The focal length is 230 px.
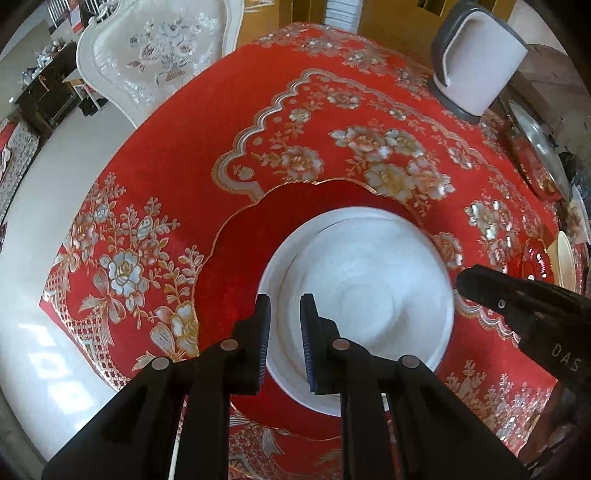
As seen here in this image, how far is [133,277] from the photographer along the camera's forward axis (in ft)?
0.649

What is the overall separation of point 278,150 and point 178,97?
0.693 ft

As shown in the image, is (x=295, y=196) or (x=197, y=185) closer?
(x=295, y=196)

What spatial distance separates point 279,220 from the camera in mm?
168

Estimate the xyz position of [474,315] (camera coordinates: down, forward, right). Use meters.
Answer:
(0.086, 0.189, 0.224)

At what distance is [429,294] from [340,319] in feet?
0.234

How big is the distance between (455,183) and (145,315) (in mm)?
406

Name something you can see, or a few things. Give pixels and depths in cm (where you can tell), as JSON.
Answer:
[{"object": "white chair", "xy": [155, 55]}, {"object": "metal lid", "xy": [536, 144]}, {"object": "cream dish", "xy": [567, 262]}, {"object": "kettle", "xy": [477, 63]}, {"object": "white bowl", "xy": [369, 303], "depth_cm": 14.9}, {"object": "red plate", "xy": [236, 255], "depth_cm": 16.0}]

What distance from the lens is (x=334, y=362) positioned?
0.072 m

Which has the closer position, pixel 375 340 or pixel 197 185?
pixel 375 340

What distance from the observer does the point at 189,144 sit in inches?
9.78

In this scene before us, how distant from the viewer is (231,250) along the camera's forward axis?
16.1cm

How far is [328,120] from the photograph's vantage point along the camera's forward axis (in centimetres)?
26.1

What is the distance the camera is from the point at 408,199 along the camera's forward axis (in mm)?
229

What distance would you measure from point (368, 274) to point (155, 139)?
305mm

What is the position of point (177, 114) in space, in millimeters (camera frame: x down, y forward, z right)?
(-186, 268, -155)

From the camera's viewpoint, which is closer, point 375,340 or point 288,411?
point 288,411

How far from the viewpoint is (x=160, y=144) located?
0.250m
